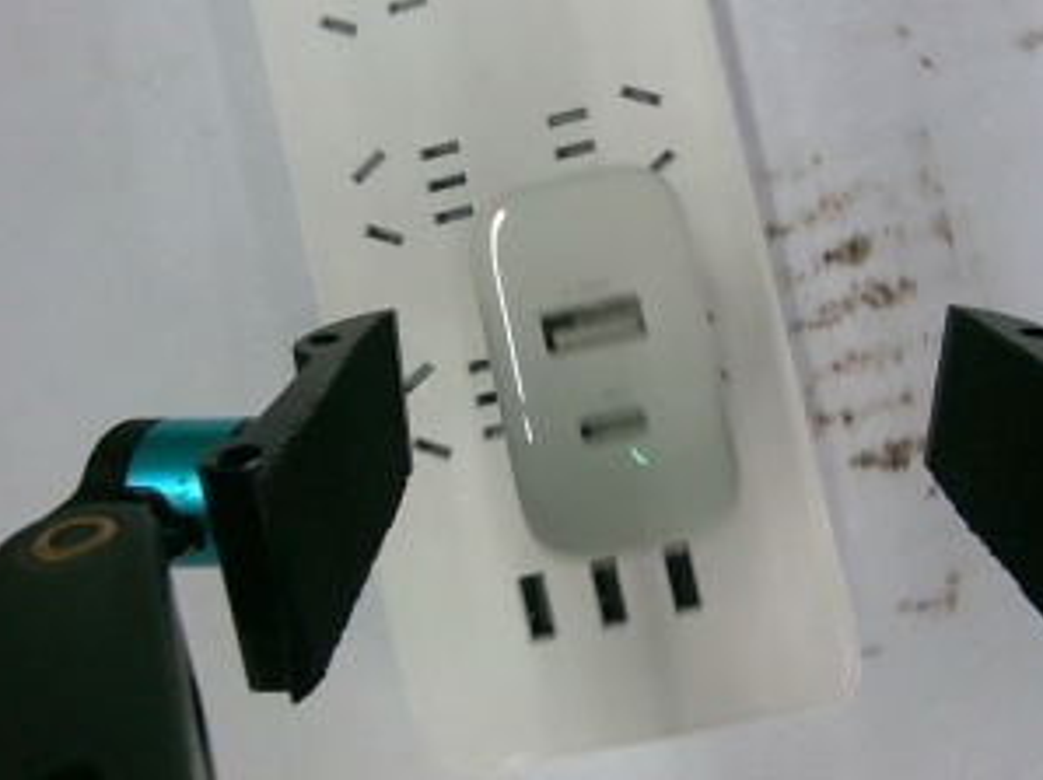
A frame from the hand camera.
the white plug adapter at (596, 323) aperture needed:
1.6 inches
true length of the white plug adapter at (596, 323):
2.7 inches
